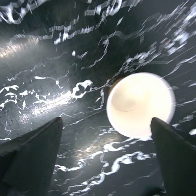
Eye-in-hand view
The straight-line distance between the surface at 68,110 and the small tan paper cup located at 140,104 is 5.3 inches.
From the surface at 102,72 to the surface at 15,162 it is 9.0 inches.
Looking through the camera, the surface at 15,76 is about 11.0 inches away.
